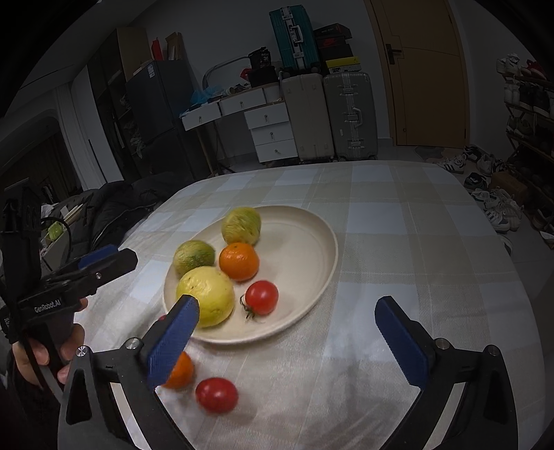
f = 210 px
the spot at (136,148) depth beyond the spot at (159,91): 2.1 ft
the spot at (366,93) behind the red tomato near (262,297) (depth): 4.1 ft
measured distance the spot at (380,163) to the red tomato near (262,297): 1.3 ft
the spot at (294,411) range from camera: 0.4 ft
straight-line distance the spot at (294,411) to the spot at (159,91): 9.5 ft
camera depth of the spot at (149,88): 6.2 ft
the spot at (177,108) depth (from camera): 7.0 ft
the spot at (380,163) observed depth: 1.4 ft
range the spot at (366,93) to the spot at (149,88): 8.0 ft
